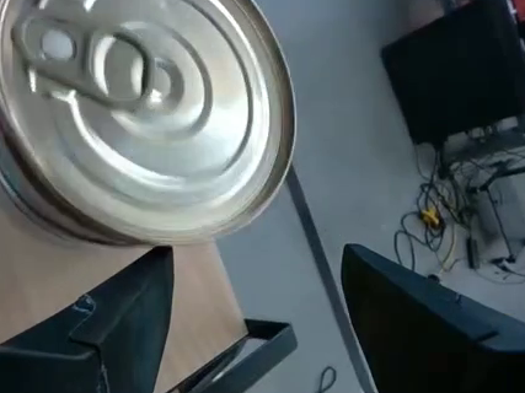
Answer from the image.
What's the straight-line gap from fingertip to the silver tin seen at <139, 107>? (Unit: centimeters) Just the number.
5.5
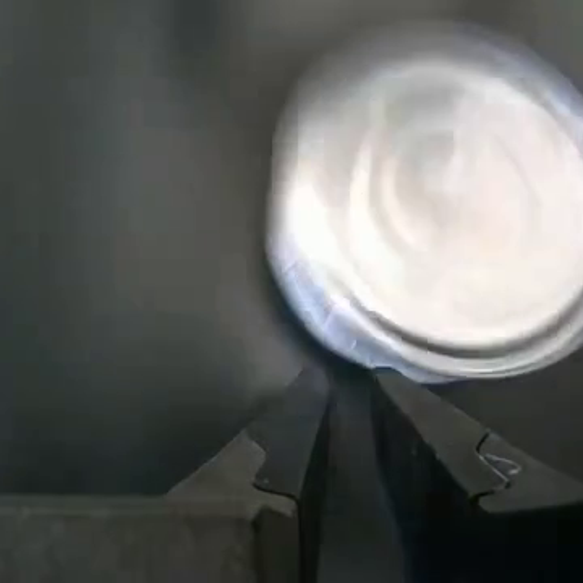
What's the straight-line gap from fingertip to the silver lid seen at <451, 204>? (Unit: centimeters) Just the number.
4.6
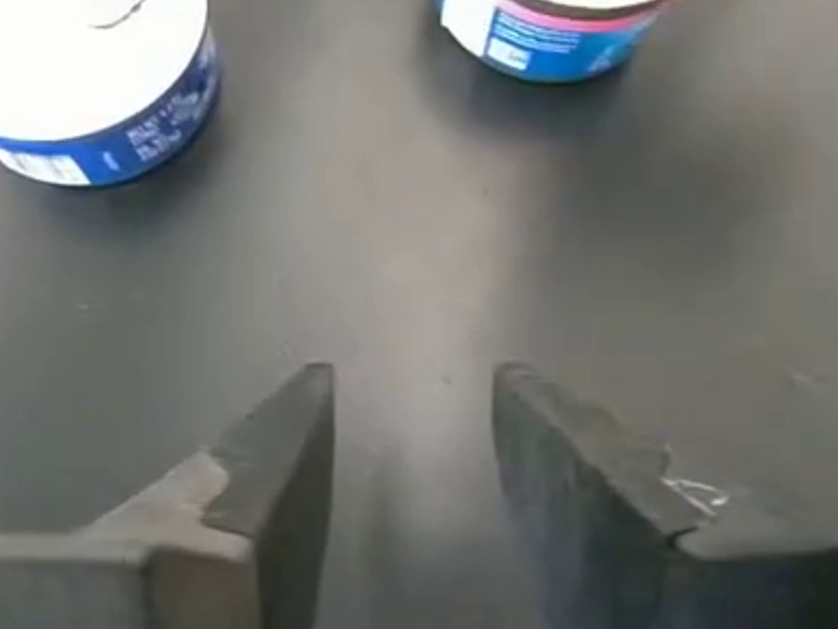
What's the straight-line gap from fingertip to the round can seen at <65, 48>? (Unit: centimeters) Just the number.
16.0
